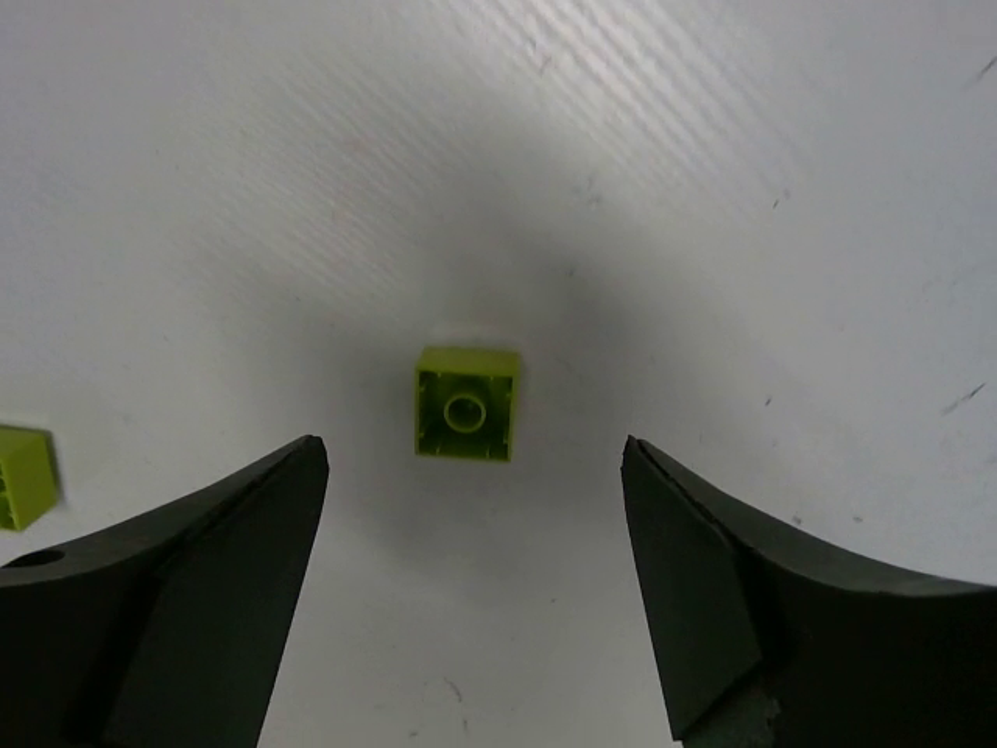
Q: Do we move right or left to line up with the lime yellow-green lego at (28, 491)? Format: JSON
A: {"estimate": "left"}
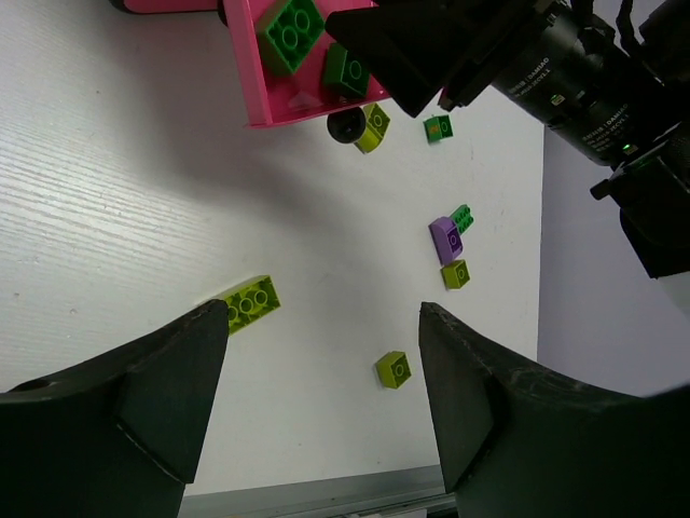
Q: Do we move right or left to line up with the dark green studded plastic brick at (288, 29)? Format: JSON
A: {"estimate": "left"}
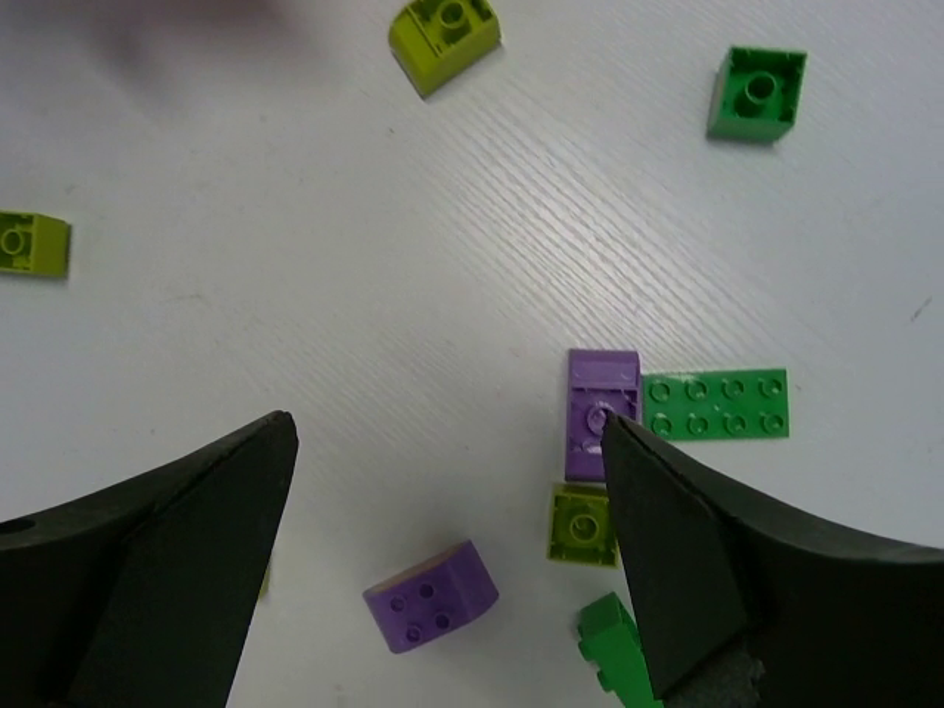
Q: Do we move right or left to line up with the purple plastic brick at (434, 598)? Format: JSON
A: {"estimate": "left"}
